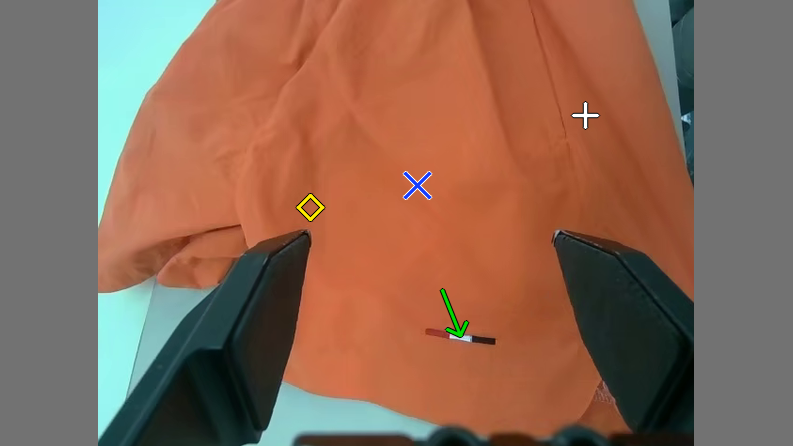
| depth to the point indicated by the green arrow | 0.201m. |
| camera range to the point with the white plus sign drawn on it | 0.188m. |
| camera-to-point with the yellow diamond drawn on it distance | 0.258m. |
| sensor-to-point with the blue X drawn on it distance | 0.230m. |
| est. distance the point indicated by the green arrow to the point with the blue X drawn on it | 0.092m. |
